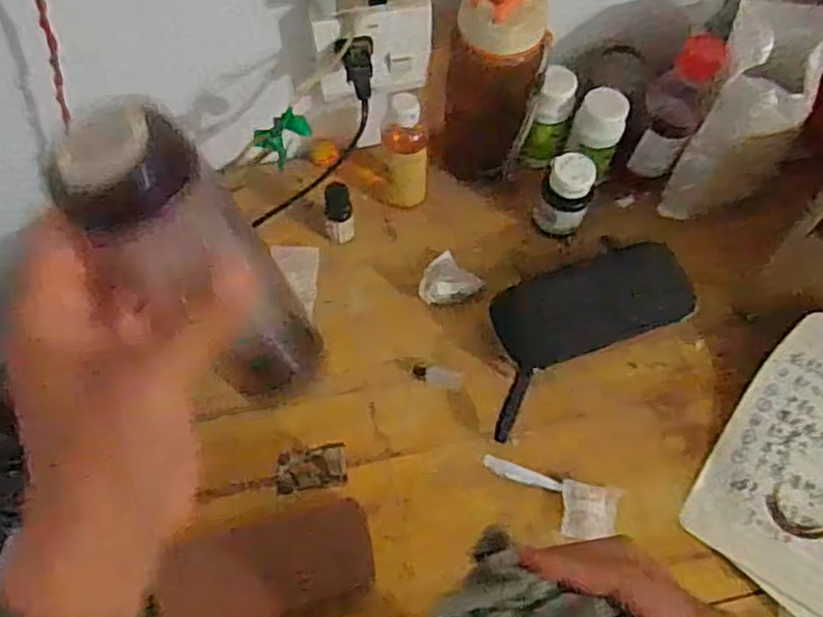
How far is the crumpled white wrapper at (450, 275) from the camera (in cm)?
59.7
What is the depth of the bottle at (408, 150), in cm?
58.3
